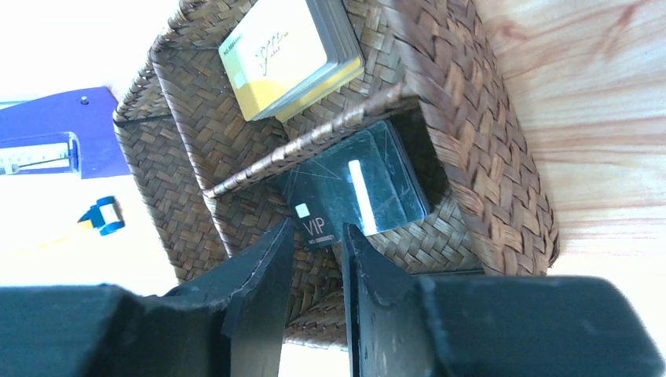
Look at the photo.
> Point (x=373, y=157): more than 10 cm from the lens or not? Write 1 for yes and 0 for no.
1
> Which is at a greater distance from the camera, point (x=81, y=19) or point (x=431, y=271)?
Point (x=81, y=19).
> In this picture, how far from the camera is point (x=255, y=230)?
Approximately 22.0 cm.
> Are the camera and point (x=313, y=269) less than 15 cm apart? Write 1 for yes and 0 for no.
0
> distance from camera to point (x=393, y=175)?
Approximately 17.3 cm.
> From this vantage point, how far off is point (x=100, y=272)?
Approximately 85.3 cm.
